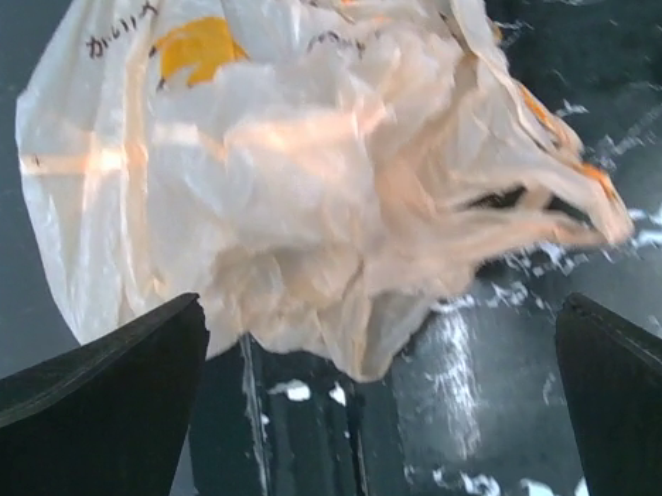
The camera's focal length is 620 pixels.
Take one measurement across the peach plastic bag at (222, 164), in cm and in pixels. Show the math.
Real size ≈ 24.0 cm
Edge pixels: (44, 266), (485, 15)
Apparent size = sqrt((485 - 44)^2 + (266 - 15)^2) = 507 px
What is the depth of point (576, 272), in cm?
34.8
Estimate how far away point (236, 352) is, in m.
0.41
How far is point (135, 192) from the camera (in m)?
0.29
